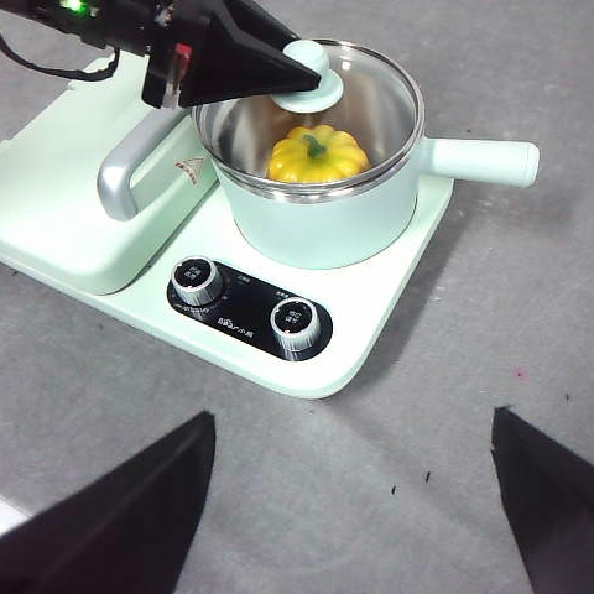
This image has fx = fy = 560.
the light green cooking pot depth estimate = 38.6 cm.
